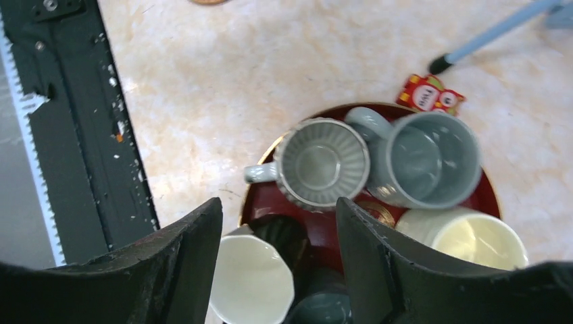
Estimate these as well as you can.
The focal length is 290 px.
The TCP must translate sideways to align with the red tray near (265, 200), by 21 millimetres left.
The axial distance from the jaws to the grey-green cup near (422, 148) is 157 millimetres.
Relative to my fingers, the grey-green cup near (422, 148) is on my right.
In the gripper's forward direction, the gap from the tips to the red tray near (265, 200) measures 115 millimetres.
